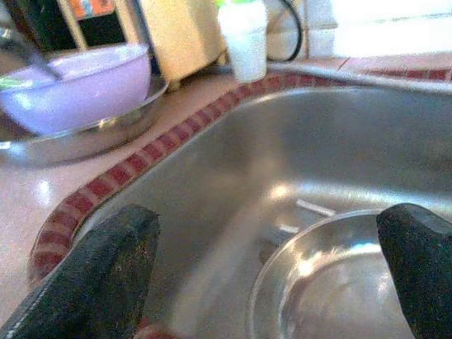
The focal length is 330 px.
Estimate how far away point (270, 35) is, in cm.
43.7
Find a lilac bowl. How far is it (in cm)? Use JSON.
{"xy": [105, 82], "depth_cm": 27.7}
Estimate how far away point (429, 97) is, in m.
0.313
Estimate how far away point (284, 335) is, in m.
0.231
